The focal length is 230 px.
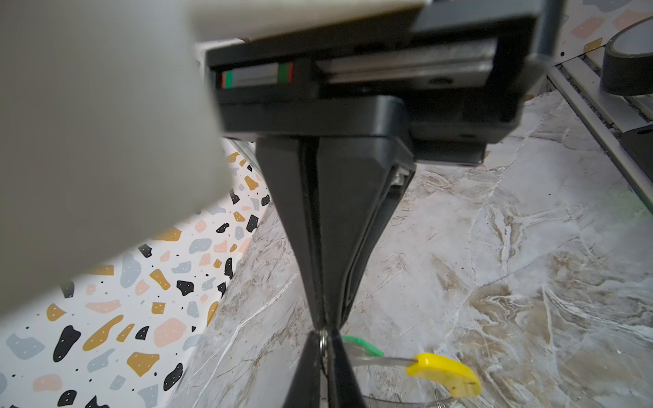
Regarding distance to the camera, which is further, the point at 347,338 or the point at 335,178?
the point at 347,338

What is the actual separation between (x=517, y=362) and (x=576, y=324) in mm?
64

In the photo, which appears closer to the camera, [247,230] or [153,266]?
[153,266]

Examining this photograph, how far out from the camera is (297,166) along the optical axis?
71mm

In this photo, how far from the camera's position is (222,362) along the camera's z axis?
0.445m

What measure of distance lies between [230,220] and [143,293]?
26.5cm

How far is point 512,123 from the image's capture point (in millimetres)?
60

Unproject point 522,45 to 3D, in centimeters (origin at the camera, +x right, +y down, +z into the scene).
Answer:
(4.1, -3.2, 4.6)

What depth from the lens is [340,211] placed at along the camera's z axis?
0.069 meters

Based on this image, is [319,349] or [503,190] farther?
[503,190]

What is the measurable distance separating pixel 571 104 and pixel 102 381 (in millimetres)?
919

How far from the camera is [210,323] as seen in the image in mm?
550

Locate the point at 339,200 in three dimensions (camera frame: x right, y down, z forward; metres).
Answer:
(0.005, -0.004, 0.067)

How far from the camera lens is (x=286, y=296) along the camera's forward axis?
1.485 feet

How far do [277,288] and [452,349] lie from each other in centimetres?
33.1

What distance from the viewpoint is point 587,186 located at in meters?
0.278

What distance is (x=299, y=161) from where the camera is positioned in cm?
7.0
